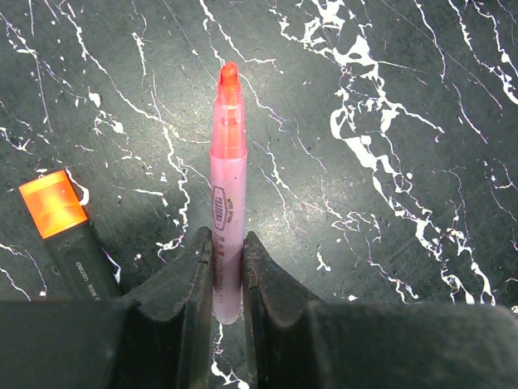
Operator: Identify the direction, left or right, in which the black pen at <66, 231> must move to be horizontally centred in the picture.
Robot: right
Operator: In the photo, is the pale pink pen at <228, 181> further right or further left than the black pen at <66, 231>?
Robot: right
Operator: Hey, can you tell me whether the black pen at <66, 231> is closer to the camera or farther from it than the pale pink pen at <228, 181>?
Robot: farther
